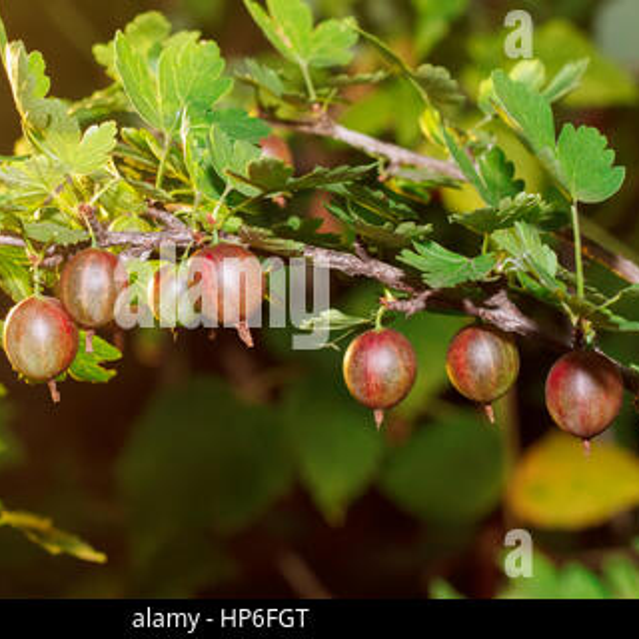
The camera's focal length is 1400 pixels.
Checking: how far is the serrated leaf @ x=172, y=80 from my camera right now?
Approximately 0.326 m

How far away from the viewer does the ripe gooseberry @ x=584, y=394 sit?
Approximately 0.322 m

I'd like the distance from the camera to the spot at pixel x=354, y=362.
Approximately 0.332 m

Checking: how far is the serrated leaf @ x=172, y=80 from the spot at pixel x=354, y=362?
Approximately 0.079 m

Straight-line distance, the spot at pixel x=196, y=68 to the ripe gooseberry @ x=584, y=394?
Approximately 0.116 m

